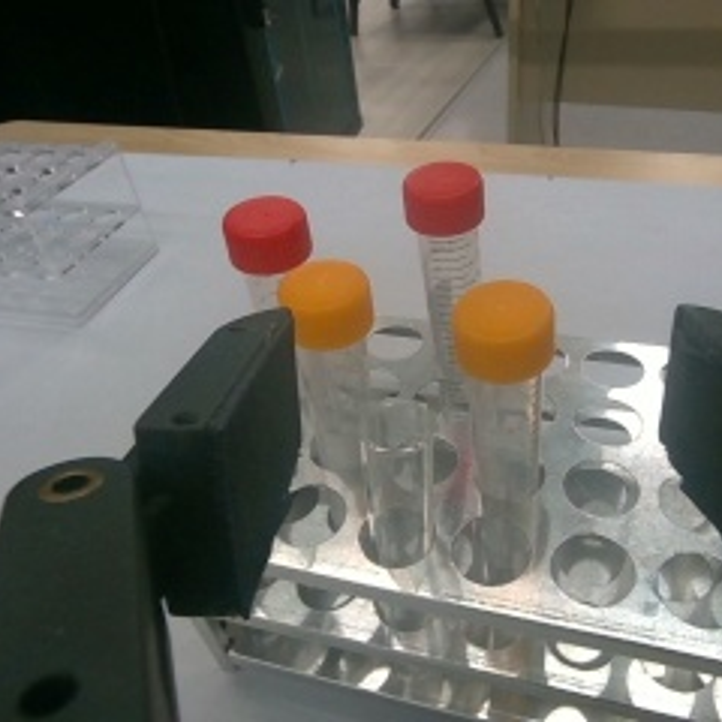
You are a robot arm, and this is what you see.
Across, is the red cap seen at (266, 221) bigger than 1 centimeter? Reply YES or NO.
YES
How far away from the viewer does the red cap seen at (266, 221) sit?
16 centimeters
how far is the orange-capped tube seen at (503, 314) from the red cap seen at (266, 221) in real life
7 centimeters
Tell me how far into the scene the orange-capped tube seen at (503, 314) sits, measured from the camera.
13 centimeters
